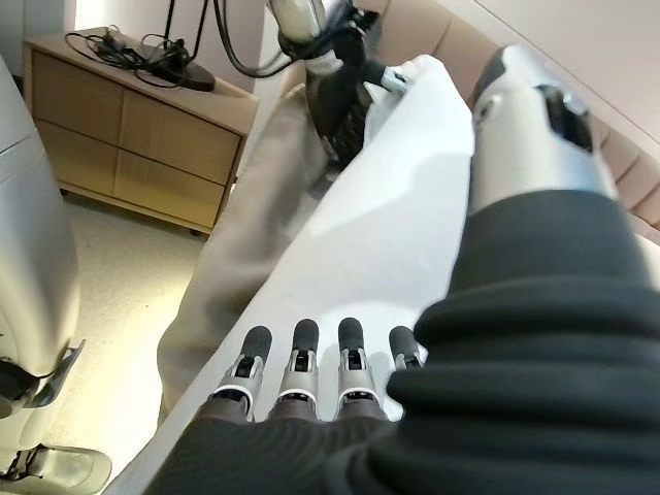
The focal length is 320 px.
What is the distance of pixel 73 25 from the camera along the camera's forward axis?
0.838 m

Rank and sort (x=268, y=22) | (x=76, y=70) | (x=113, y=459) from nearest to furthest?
(x=113, y=459) < (x=76, y=70) < (x=268, y=22)

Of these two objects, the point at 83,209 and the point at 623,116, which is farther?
the point at 623,116

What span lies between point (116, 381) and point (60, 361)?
0.252m

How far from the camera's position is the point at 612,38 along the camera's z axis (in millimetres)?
1051

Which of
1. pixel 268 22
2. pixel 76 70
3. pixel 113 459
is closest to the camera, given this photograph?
pixel 113 459

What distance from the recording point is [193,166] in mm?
761

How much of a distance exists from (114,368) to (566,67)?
60.67 inches

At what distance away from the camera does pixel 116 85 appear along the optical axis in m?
0.646

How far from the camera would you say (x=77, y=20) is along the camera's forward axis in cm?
84.6

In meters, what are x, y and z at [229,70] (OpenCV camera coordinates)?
(-0.300, -0.554, 0.947)

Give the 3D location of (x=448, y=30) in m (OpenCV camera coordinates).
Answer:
(0.343, -0.655, 0.921)

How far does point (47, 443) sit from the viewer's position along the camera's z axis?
1.415 feet

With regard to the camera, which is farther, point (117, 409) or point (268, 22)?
point (268, 22)

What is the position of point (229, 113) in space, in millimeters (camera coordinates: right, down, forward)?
(-246, -347, 776)

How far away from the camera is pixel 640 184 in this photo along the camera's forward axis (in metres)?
1.278

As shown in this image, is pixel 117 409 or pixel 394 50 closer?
pixel 117 409

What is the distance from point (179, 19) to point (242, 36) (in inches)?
6.63

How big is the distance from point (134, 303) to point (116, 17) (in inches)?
31.67

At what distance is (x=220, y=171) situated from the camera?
0.776 meters

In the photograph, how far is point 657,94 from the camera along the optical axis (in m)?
1.174

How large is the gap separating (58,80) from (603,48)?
62.19 inches

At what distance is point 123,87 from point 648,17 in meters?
1.604
